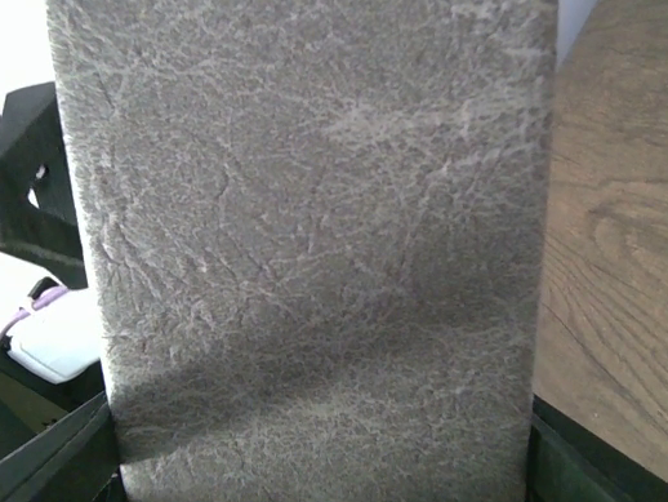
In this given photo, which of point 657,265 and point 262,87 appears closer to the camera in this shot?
point 262,87

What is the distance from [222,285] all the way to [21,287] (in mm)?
802

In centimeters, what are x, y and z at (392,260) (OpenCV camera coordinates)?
(0.8, 0.1, 7.3)

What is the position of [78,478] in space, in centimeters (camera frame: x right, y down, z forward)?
(-3.8, 3.4, 7.4)

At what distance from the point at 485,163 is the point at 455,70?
1.3 cm

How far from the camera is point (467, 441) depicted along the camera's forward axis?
79mm

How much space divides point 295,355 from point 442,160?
0.117ft

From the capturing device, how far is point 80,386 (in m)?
0.414

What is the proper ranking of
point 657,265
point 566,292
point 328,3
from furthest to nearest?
point 566,292 → point 657,265 → point 328,3

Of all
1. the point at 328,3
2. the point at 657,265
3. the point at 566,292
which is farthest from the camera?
the point at 566,292

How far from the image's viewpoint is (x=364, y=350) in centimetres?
7.7

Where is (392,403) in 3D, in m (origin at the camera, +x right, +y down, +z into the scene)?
(0.009, 0.023, 0.078)

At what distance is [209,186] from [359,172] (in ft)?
0.069

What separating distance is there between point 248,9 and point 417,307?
47mm

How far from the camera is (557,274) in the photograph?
0.498 metres

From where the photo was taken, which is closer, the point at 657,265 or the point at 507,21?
the point at 507,21

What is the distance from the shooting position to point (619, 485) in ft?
0.214

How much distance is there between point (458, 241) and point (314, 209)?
21 mm

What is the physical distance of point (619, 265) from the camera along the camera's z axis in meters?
0.426

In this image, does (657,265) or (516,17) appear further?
(657,265)

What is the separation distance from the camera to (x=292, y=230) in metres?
0.072

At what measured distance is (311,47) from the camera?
6.5 centimetres

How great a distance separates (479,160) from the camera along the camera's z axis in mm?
70
